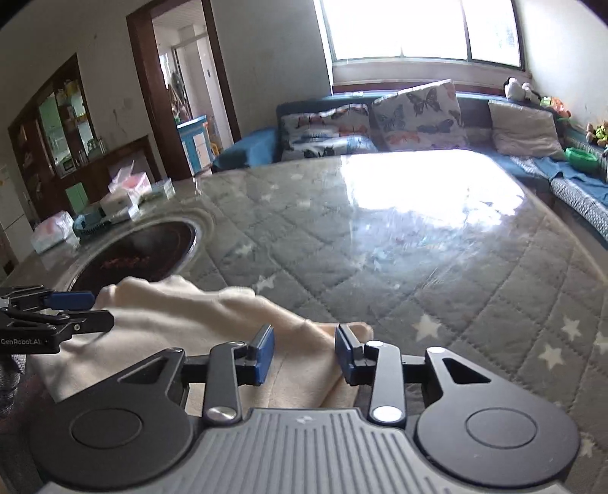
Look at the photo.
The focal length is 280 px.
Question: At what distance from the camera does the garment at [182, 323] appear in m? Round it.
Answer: 0.20 metres

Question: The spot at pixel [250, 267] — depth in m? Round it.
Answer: 0.28 metres

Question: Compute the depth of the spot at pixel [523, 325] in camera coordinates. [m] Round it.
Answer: 0.16 metres

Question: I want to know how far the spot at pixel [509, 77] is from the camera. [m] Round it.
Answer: 1.74 metres

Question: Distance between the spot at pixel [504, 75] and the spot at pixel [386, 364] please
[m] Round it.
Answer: 3.13 metres

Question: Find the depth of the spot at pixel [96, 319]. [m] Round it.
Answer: 0.19 metres

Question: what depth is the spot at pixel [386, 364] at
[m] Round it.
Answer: 0.08 metres

